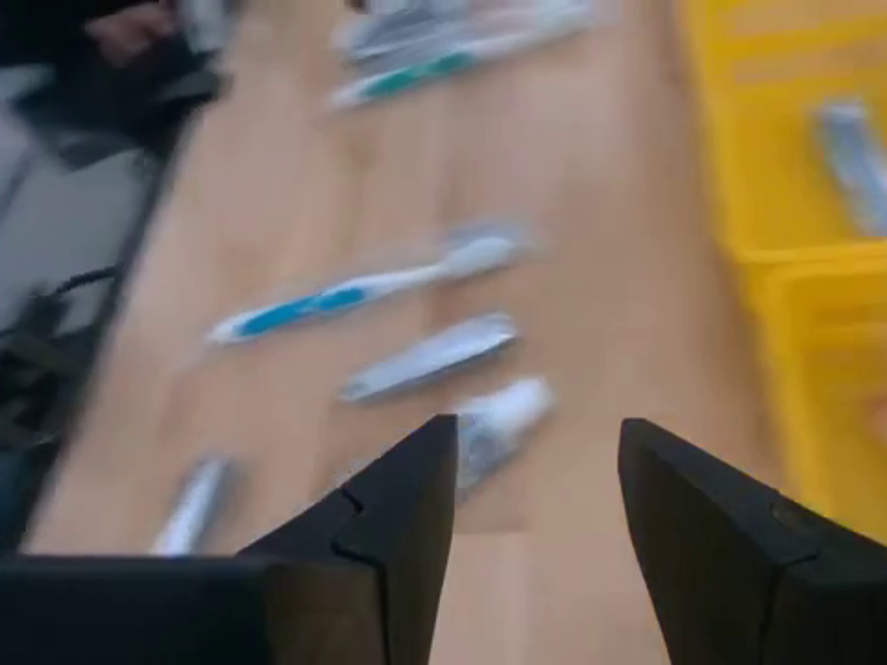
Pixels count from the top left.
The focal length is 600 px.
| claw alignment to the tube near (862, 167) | Right by 14 centimeters and up by 3 centimeters. |
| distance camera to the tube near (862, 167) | 25 centimeters. |
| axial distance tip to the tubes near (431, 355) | 14 centimeters. |
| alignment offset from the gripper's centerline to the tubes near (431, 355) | Left by 4 centimeters and down by 4 centimeters. |
